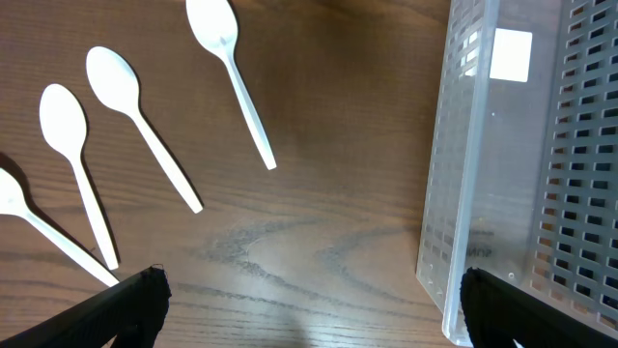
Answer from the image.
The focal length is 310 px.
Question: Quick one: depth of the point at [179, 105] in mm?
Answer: 274 millimeters

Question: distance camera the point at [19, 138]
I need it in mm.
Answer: 270 millimeters

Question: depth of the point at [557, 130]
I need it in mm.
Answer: 273 millimeters

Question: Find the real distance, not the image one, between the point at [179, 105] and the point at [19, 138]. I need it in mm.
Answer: 141 millimeters

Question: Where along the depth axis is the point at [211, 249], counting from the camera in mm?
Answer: 280 millimeters

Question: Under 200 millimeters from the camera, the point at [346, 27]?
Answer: Nope

